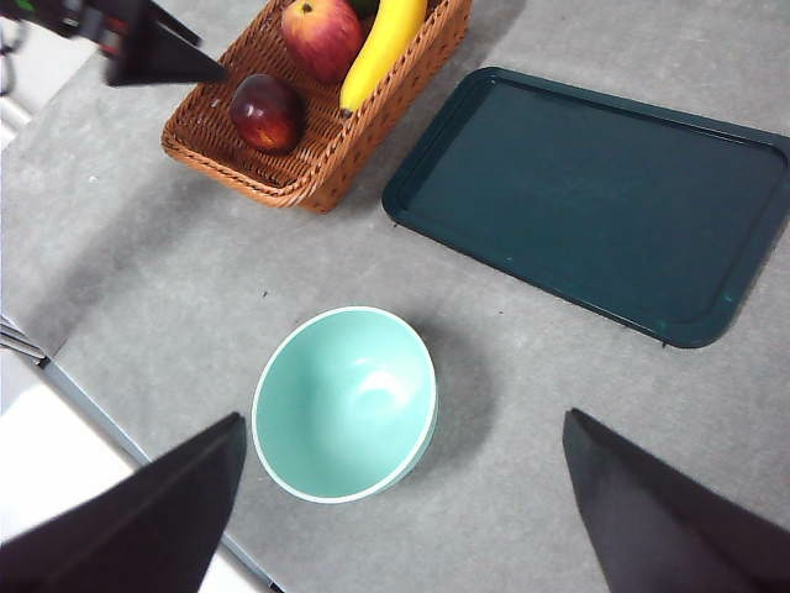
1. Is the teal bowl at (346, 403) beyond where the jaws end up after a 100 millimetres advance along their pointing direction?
yes
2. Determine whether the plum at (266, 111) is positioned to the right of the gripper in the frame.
no
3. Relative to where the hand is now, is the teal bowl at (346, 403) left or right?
left
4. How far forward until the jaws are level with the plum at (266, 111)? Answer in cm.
approximately 39.8 centimetres
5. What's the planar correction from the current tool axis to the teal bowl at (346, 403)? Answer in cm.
4.1 centimetres to the left, 13.8 centimetres down
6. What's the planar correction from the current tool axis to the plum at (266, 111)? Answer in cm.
11.9 centimetres to the left, 4.5 centimetres up
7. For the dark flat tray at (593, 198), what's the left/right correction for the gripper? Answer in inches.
5.3 inches to the right
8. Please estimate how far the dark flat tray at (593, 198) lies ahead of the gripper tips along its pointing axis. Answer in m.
approximately 0.291 metres
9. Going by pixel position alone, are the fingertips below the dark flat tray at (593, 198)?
yes
